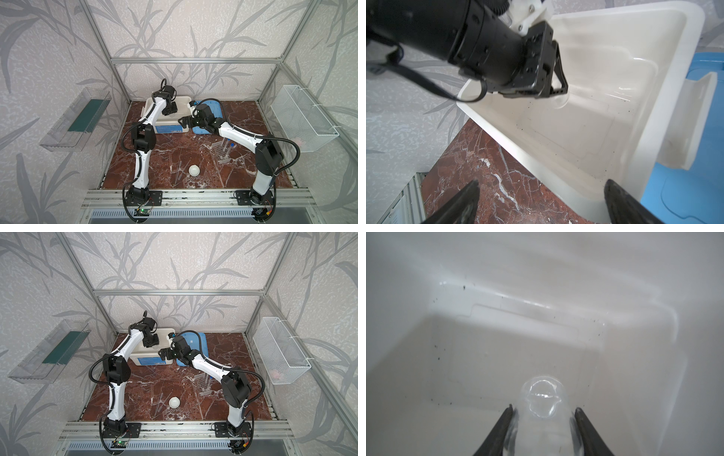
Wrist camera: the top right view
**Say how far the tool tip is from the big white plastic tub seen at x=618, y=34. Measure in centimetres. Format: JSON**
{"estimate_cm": 23.3}

